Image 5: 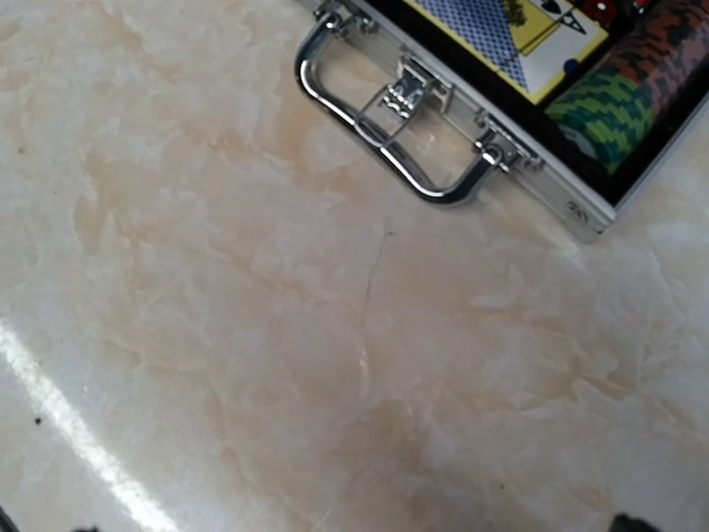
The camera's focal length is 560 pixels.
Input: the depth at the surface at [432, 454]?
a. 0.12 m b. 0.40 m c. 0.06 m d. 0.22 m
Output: d. 0.22 m
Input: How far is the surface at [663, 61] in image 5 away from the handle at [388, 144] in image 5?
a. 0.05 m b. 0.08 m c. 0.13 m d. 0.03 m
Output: c. 0.13 m
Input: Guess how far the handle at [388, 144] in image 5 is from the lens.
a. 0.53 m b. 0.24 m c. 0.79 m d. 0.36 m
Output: b. 0.24 m
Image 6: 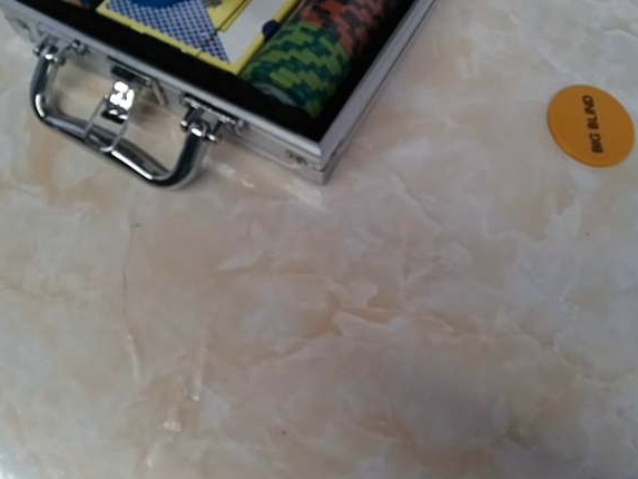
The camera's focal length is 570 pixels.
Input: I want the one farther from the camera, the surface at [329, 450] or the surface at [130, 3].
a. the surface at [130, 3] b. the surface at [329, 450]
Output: a. the surface at [130, 3]
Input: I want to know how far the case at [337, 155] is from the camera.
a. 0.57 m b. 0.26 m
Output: b. 0.26 m
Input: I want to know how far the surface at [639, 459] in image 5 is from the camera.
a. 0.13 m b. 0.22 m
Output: b. 0.22 m
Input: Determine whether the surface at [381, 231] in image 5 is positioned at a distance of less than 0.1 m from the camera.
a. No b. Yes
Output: a. No
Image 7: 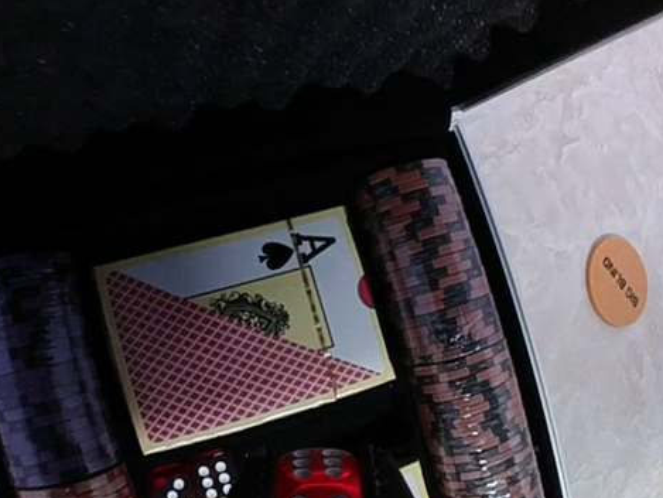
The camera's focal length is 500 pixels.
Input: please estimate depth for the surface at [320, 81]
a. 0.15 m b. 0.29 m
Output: a. 0.15 m
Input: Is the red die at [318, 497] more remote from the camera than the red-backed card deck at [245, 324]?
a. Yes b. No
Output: b. No
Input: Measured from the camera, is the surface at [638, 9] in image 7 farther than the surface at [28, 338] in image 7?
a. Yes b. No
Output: b. No
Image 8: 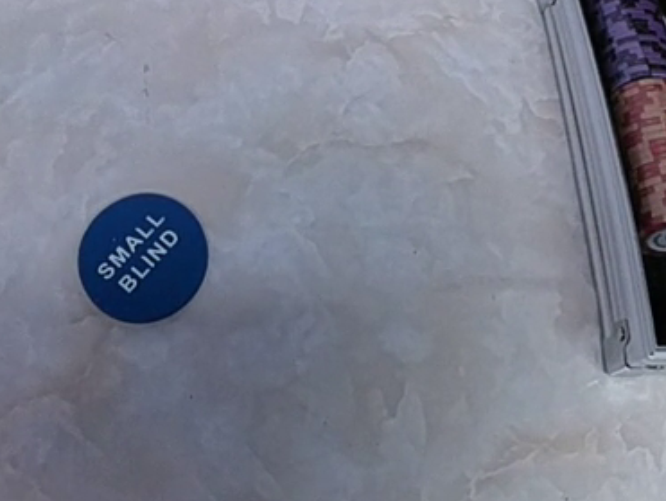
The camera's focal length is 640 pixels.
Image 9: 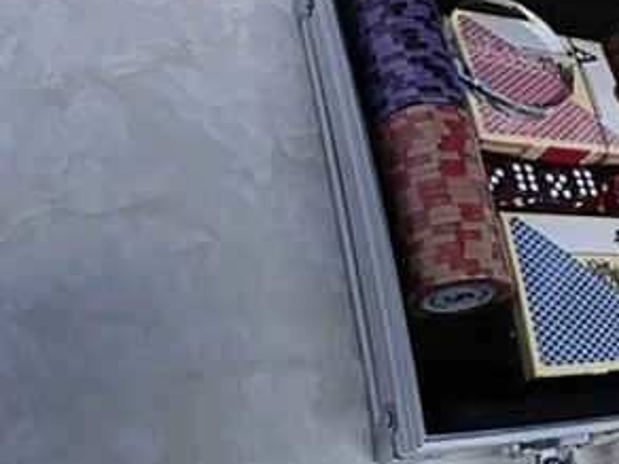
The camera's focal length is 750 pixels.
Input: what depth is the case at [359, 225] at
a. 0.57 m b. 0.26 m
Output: b. 0.26 m
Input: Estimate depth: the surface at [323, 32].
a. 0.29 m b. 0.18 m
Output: a. 0.29 m
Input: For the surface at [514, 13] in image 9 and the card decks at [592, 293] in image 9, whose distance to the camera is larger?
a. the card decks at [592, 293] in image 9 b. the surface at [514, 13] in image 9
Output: b. the surface at [514, 13] in image 9
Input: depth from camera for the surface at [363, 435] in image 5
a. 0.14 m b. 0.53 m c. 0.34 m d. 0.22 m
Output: d. 0.22 m
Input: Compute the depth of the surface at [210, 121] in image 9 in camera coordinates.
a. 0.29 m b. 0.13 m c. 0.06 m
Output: a. 0.29 m
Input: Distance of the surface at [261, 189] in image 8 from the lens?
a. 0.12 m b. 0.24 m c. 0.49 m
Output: b. 0.24 m
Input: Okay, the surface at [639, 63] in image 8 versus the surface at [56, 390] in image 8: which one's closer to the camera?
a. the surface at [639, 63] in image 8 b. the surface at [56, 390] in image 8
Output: b. the surface at [56, 390] in image 8
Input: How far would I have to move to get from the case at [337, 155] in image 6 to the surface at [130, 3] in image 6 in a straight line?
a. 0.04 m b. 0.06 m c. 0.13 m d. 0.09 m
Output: c. 0.13 m
